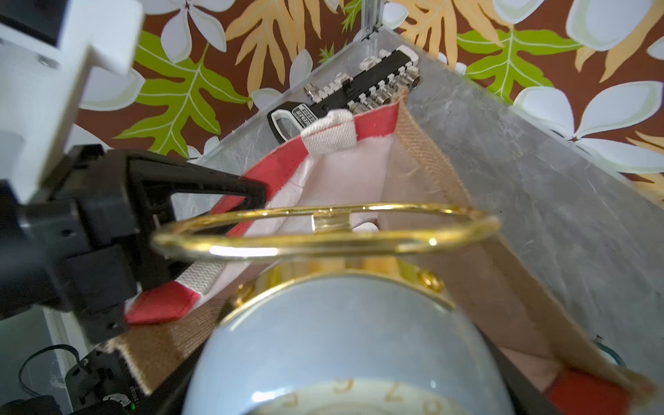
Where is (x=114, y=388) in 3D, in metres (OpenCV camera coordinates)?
(-0.295, 0.232, 0.317)

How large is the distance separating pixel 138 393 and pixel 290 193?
1.155 ft

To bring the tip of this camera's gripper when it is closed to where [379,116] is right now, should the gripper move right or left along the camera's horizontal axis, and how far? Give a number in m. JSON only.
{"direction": "right", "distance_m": 0.035}

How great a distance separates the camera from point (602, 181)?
1.201 feet

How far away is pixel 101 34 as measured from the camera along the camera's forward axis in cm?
9.2

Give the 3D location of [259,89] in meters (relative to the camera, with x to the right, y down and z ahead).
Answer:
(-0.150, -0.232, 0.493)

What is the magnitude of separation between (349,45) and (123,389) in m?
0.745

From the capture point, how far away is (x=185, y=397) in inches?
2.54

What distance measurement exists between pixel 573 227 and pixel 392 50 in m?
0.439

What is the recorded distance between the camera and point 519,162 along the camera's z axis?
1.274 ft

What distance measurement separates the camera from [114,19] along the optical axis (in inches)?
3.65

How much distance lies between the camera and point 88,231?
0.090 m

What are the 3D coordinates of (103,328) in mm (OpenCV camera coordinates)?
(-101, 50, 103)

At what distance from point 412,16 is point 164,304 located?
2.066 ft

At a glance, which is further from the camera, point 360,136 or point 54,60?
point 360,136

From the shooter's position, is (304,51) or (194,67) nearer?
(194,67)

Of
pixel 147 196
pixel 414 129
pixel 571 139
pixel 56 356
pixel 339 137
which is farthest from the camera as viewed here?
pixel 571 139

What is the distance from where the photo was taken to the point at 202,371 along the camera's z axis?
0.063 m

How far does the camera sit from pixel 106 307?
0.333ft

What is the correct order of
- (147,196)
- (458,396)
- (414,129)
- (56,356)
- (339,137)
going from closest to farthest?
1. (458,396)
2. (147,196)
3. (414,129)
4. (339,137)
5. (56,356)

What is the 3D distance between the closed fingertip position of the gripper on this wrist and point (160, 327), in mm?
116

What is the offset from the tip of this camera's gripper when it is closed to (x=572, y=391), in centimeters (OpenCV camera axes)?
(11.5, 3.2, 1.6)

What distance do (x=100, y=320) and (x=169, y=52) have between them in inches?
14.90

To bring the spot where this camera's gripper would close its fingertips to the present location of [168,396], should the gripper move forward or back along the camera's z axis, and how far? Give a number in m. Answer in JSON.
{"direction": "back", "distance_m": 0.031}

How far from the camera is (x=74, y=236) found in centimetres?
8.6

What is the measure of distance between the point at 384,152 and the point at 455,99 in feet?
1.112
